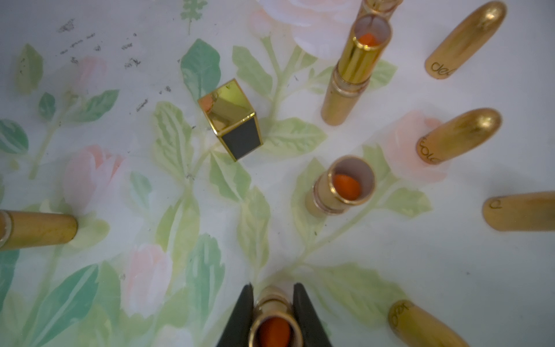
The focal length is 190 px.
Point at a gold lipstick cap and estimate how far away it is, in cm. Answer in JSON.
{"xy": [478, 27], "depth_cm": 10.7}
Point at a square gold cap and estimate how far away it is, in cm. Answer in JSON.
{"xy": [228, 110], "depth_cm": 9.6}
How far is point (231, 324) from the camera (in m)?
0.069
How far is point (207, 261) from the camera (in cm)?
11.9
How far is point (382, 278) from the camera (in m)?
0.113
